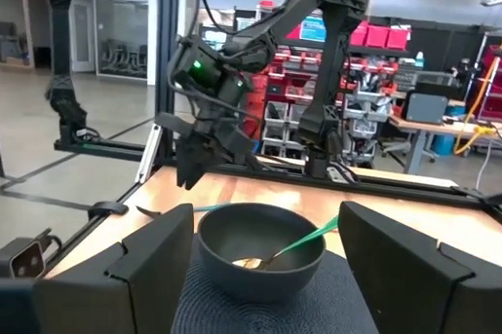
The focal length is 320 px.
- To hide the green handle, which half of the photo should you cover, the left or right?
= right
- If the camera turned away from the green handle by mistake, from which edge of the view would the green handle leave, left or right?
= right
